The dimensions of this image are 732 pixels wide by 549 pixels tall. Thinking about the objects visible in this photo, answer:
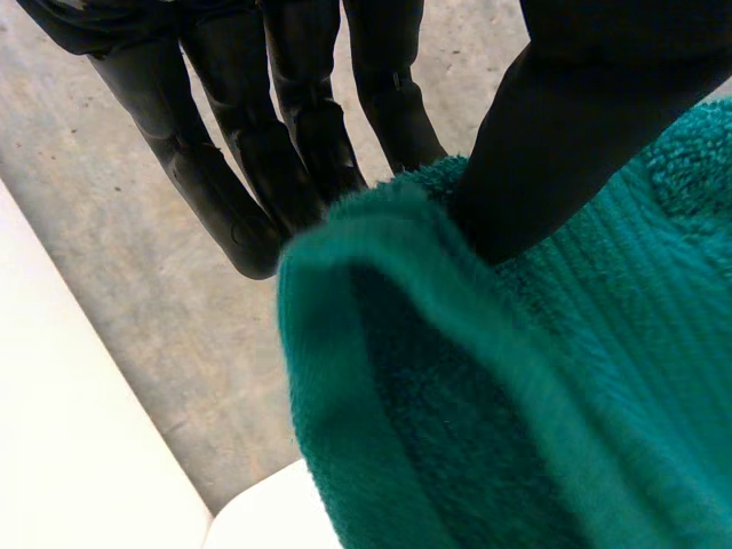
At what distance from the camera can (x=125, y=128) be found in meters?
0.570

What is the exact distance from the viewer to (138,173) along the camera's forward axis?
58.0 cm

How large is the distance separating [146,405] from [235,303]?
18.6cm

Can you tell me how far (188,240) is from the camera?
602 mm

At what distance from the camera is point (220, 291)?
2.030 ft

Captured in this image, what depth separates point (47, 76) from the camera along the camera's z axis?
548mm

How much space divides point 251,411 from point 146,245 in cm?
27.3

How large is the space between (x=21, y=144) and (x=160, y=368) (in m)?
0.331

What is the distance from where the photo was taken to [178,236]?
599 mm

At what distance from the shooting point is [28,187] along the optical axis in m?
0.558

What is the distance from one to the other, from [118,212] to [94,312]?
0.453 feet

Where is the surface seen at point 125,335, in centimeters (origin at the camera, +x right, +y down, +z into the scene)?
(-32.7, 7.8, 60.3)

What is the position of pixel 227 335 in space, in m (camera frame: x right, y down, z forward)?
(-0.196, 0.081, 0.629)

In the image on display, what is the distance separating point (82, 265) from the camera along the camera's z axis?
58.2 centimetres
